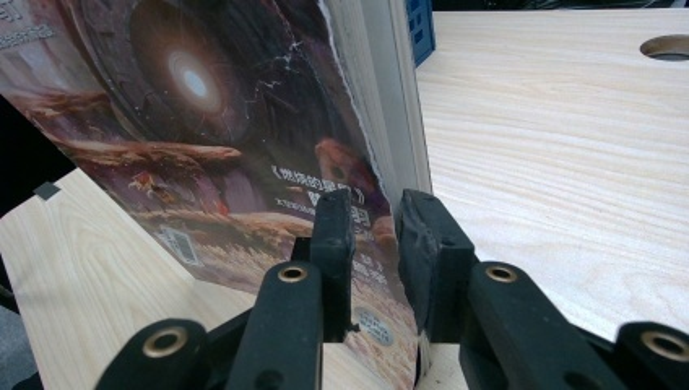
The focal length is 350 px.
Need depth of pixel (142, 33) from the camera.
roughly 9.4 centimeters
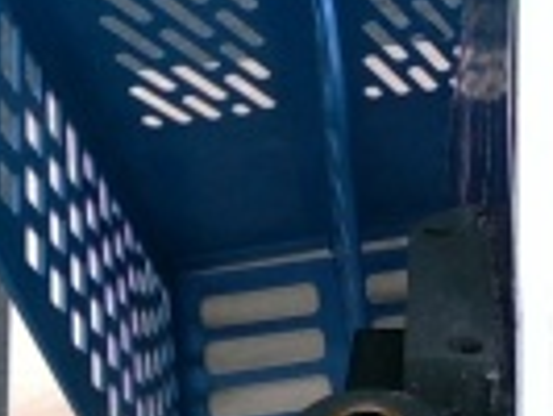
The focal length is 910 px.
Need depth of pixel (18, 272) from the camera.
roughly 23.6 centimeters
